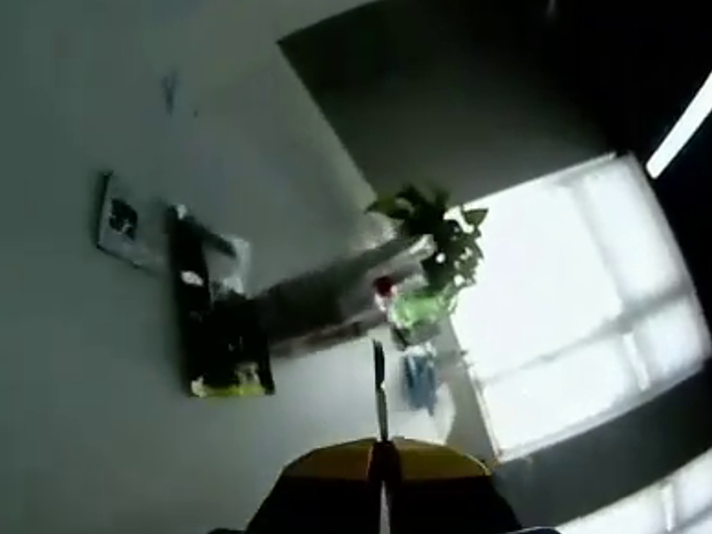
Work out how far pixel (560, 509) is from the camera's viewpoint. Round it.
201 cm
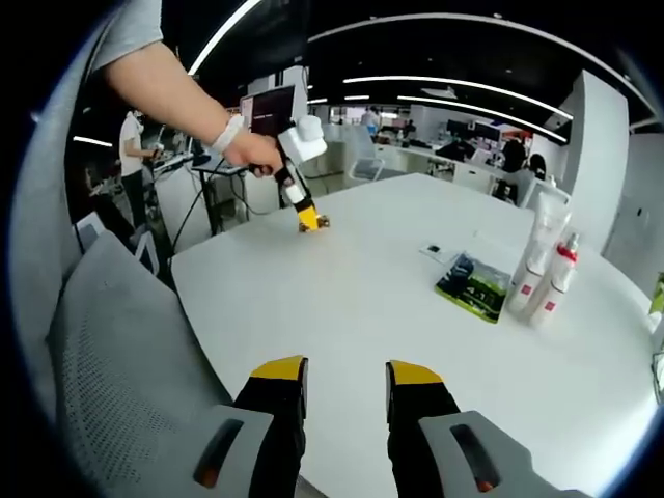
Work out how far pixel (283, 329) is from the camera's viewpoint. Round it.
25 cm
